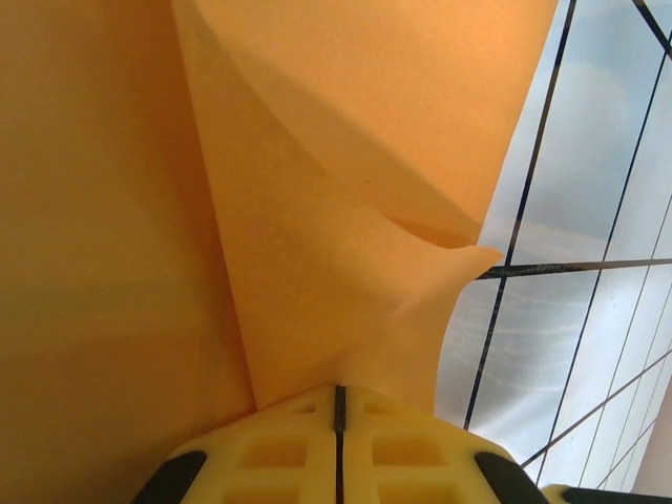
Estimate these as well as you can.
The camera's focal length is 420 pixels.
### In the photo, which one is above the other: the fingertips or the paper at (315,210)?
the paper at (315,210)

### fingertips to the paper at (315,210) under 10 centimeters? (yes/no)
yes

